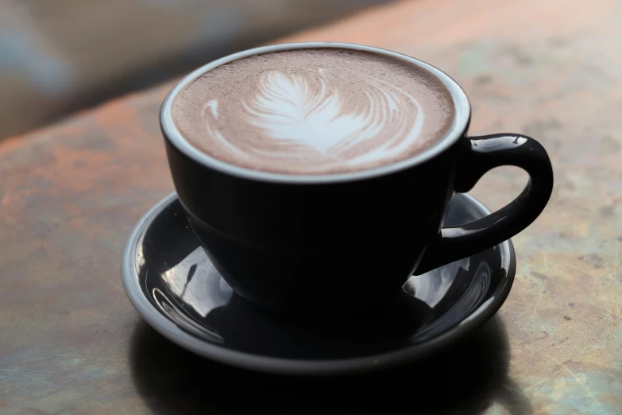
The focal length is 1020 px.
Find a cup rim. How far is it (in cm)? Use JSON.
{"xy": [317, 178], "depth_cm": 30.9}
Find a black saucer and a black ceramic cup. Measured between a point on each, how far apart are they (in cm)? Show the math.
Black saucer: pixel (293, 347), depth: about 34.0 cm
Black ceramic cup: pixel (348, 211), depth: about 31.4 cm
Difference in the image plane: about 4.8 cm
Depth difference = 34.0 - 31.4 = 2.6 cm
Straight-line distance = sqrt(difference in the image plane^2 + depth difference^2) = sqrt(4.8^2 + 2.6^2) = 5.5 cm
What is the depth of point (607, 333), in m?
0.36
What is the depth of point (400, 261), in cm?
34.0
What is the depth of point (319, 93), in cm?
36.6
